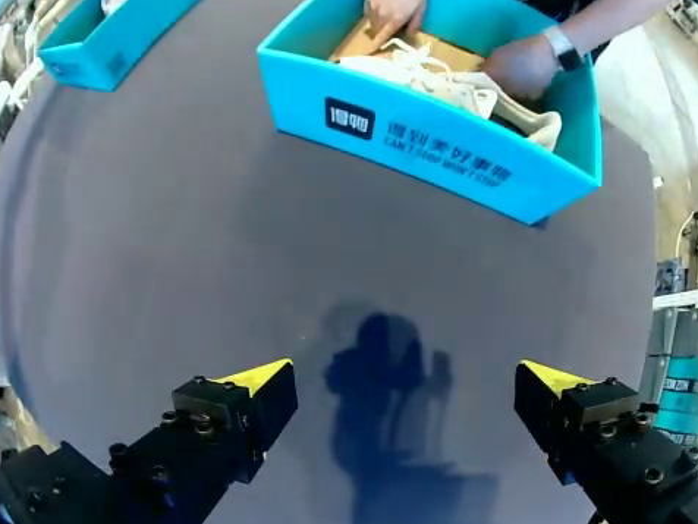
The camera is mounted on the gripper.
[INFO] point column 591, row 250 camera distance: 0.356 m
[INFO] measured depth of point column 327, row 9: 0.304 m
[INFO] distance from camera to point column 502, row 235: 0.357 m
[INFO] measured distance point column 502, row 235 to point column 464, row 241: 0.055 m
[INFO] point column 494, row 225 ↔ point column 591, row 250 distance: 0.176 m
